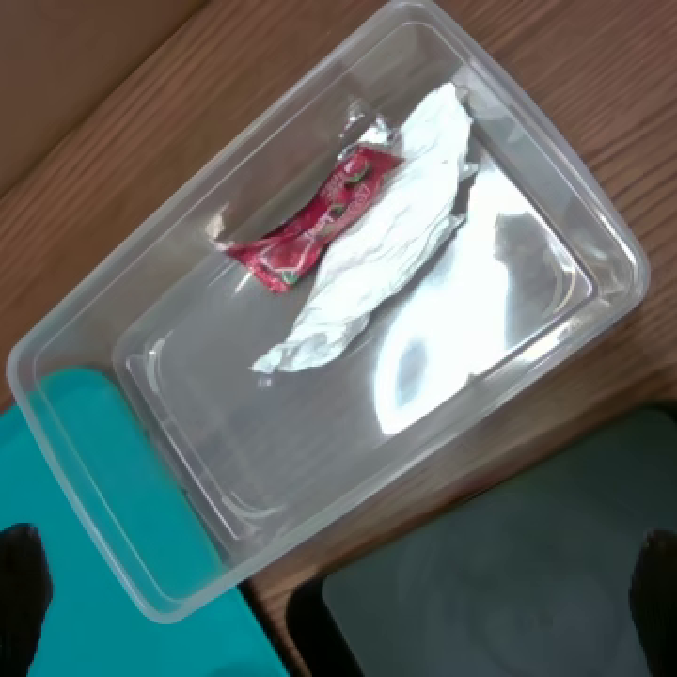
**Question:** What lateral offset do the fingertips have to make up to be aligned with the red wrapper located at column 277, row 256 (millimetres)? Digits only. Count right as positive.
**Answer:** -39

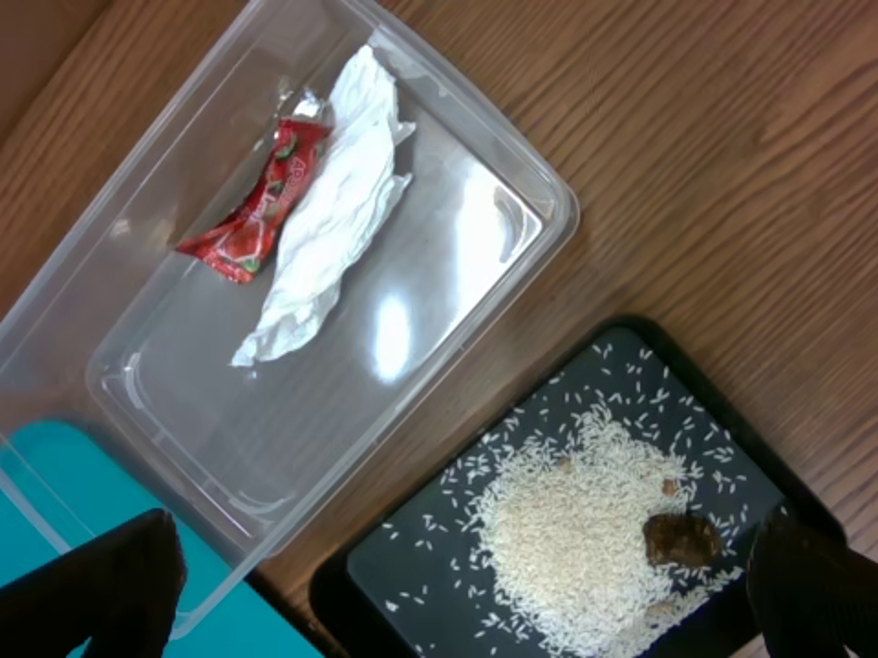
**Question:** What lateral offset do the fingertips have to make up to be aligned with the red wrapper located at column 235, row 247 (millimetres)? Digits only. Positive means right.
**Answer:** -146

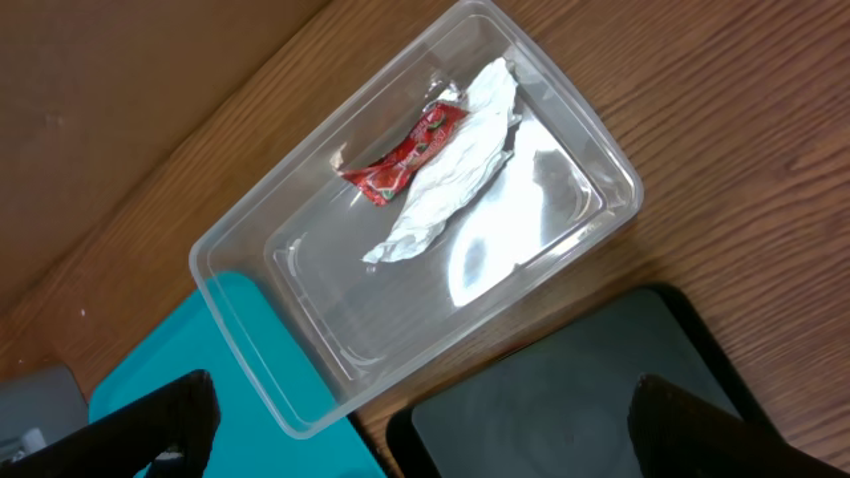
**Question:** What lateral offset do the fingertips have to make up to be aligned with the red wrapper located at column 379, row 179 (millimetres)? Digits only. Count right as positive.
**Answer:** -40

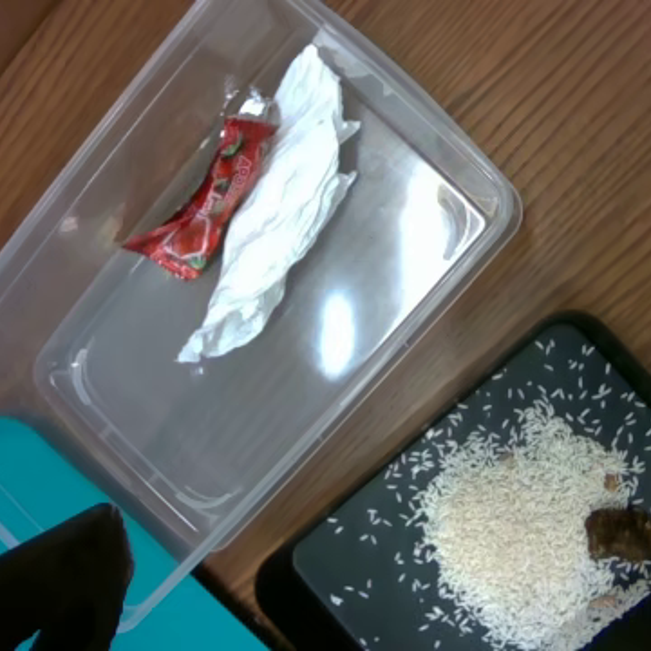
**Question:** What lateral offset do the fingertips have to make up to be aligned with the red wrapper located at column 181, row 245 (millimetres)? Digits only. Count right as positive.
**Answer:** -146

